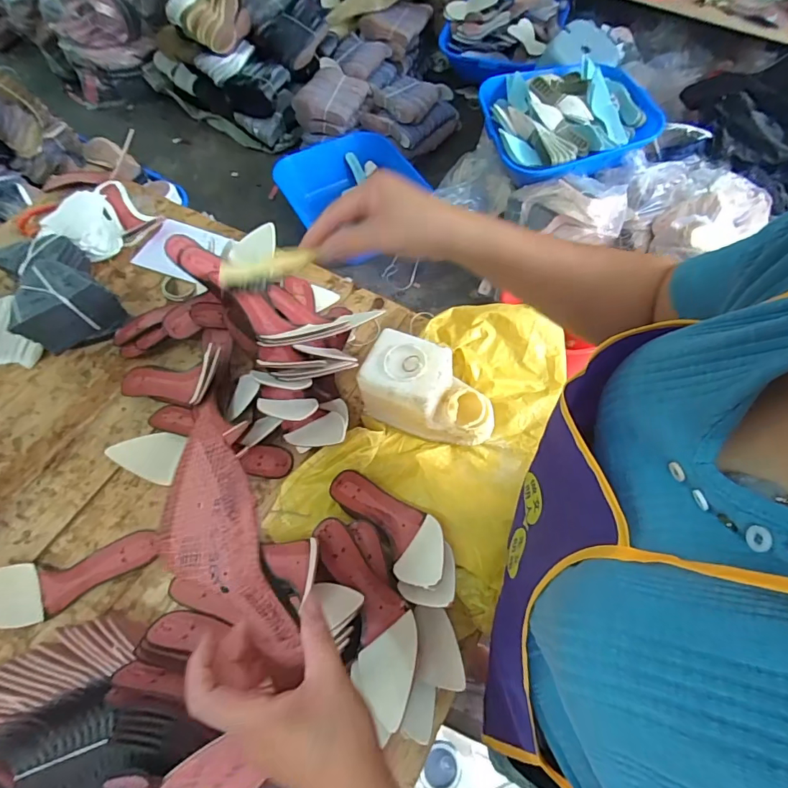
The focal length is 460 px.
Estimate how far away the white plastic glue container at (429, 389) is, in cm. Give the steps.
Edges: (357, 374), (495, 422)
Actual size ≈ 22.6 cm
Size in the image = √((495 − 357)² + (422 − 374)²) = 146 px
Depth = focal length × actual size / size in the image = 460 × 22.6 / 146 = 71.2 cm
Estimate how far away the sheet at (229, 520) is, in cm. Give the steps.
Edges: (203, 409), (297, 663)
Actual size ≈ 19.1 cm
Size in the image = √((297 − 203)² + (663 − 409)²) = 271 px
Depth = focal length × actual size / size in the image = 460 × 19.1 / 271 = 32.4 cm
